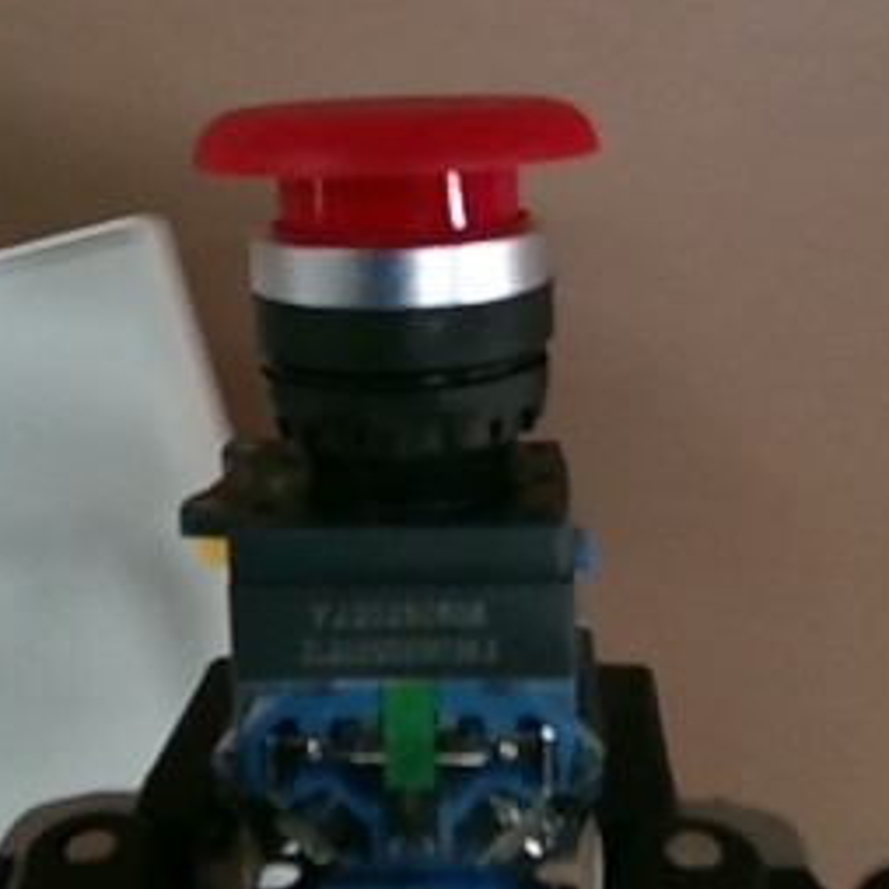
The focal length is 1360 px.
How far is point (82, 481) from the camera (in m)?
0.298
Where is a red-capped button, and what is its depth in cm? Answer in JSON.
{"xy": [372, 169], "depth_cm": 11.9}
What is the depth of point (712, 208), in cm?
44.4
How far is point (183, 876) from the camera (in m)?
0.125
